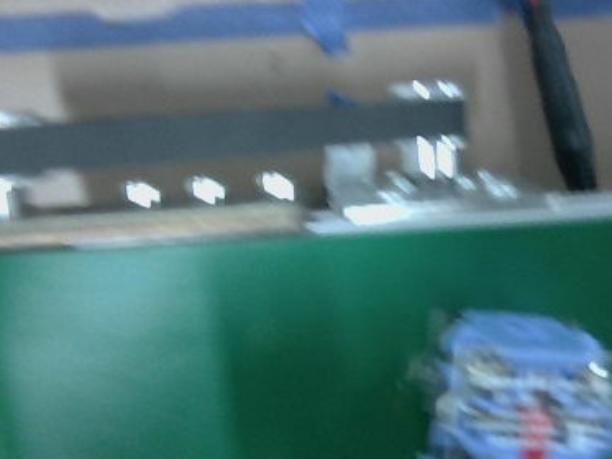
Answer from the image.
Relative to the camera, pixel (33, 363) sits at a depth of 0.178 m.
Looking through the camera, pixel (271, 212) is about 0.171 m away.
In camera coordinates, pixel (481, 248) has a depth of 0.167 m.
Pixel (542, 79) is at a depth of 0.226 m.
